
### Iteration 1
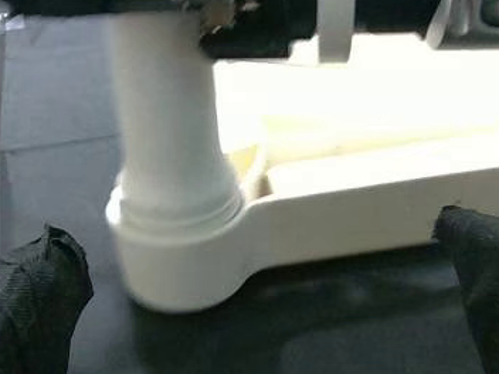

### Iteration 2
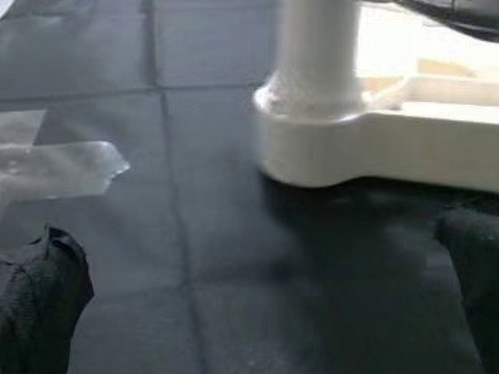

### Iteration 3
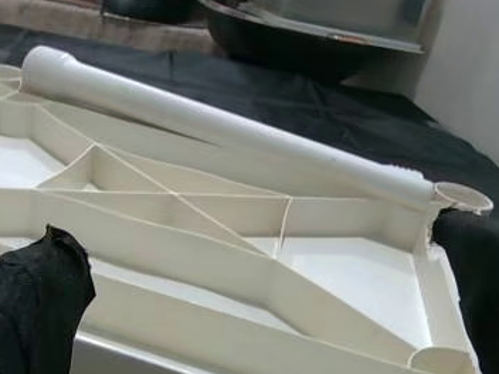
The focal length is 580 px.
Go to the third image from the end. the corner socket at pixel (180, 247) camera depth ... 21.8 cm
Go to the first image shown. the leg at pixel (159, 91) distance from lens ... 19.3 cm
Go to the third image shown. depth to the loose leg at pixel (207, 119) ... 52.9 cm
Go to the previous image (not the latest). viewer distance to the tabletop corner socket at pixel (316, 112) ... 28.4 cm
